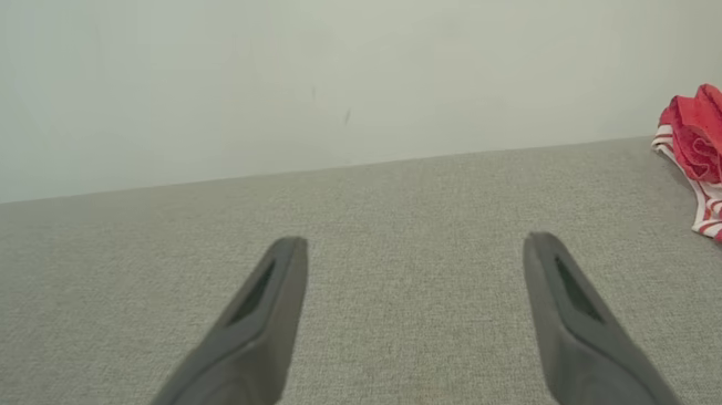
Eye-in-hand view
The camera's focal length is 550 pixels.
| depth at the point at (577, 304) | 8.8 cm |
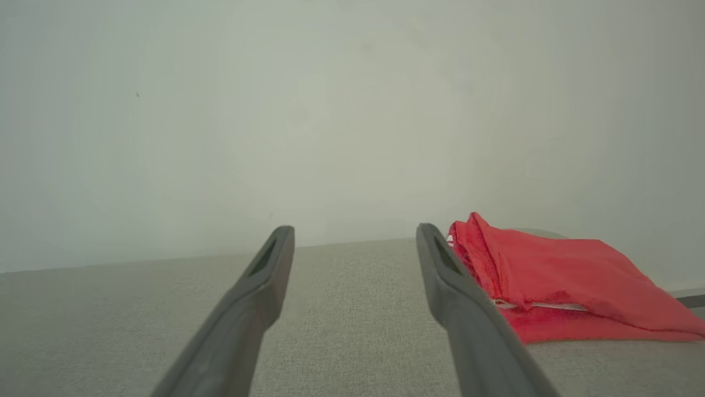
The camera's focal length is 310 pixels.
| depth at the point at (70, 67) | 54.8 cm |
